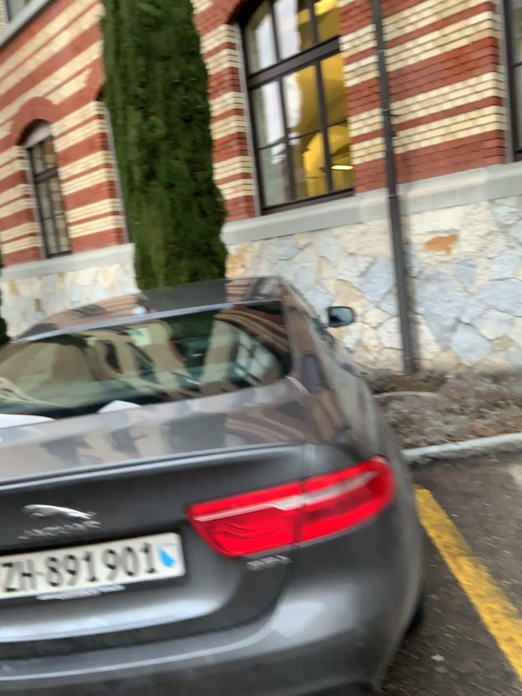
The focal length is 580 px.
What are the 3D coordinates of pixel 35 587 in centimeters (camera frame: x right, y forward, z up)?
(-54, 141, -60)

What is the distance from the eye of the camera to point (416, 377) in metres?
4.66

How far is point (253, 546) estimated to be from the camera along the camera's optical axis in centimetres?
135

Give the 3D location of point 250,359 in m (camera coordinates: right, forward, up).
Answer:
(-0.03, 2.02, -0.06)

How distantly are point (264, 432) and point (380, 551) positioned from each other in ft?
1.49

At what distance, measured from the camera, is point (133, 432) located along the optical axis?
4.74 feet

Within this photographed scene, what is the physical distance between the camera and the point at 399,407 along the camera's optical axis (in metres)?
4.18

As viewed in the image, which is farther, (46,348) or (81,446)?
(46,348)

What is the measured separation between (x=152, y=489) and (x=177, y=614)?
1.00 ft

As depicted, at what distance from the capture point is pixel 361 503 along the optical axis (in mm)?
1427

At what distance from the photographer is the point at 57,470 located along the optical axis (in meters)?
1.32

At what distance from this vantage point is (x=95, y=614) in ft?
4.53

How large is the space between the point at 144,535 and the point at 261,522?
281 mm

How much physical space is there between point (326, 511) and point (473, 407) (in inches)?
121

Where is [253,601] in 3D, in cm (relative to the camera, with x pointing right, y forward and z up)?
(-2, 136, -61)

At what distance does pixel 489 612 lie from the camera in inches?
86.1

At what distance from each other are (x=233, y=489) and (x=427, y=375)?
367cm

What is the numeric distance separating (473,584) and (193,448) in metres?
1.62

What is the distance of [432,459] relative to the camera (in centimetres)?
367
